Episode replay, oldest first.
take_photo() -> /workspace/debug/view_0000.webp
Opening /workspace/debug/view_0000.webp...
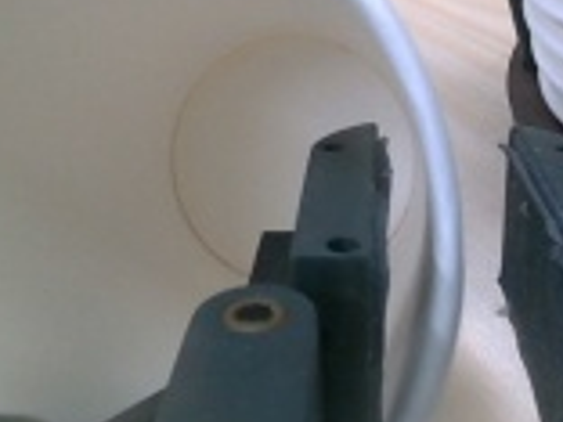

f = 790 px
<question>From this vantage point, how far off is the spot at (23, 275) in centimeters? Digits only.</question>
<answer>13.1</answer>
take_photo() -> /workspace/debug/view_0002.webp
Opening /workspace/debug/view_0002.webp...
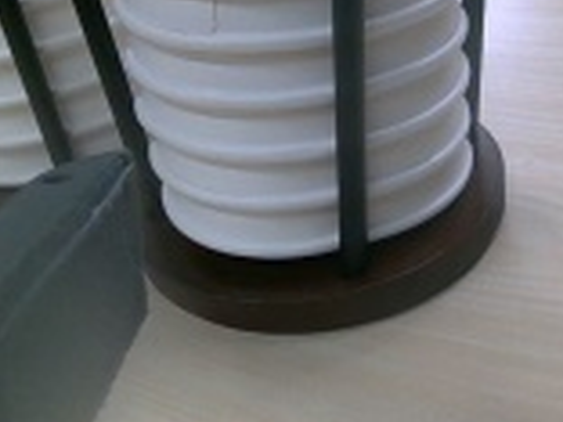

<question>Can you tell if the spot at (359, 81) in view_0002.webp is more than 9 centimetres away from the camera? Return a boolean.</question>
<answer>true</answer>
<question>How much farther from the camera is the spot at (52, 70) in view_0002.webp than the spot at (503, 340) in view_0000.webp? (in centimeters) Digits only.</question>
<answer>3.4</answer>
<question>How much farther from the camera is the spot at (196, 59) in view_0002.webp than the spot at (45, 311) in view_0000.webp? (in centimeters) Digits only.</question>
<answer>3.6</answer>
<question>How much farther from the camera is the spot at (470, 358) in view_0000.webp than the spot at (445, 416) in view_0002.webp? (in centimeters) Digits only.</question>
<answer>3.2</answer>
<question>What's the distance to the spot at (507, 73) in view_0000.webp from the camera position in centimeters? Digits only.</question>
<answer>24.6</answer>
